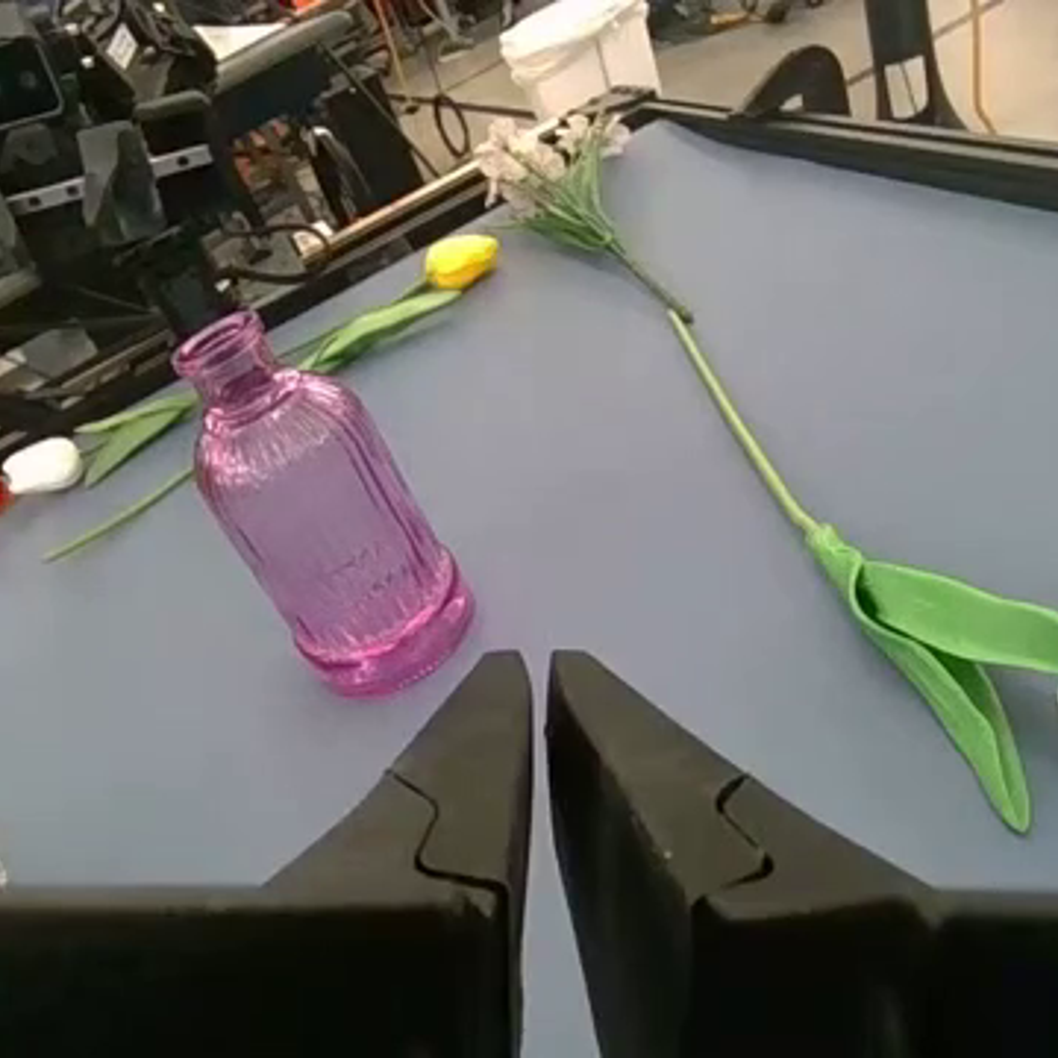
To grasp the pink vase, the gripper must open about 5.6 centimeters.
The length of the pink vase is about 13.1 centimeters.
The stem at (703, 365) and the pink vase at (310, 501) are 20.1 centimeters apart.
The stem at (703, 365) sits 40.7 centimeters from the camera.
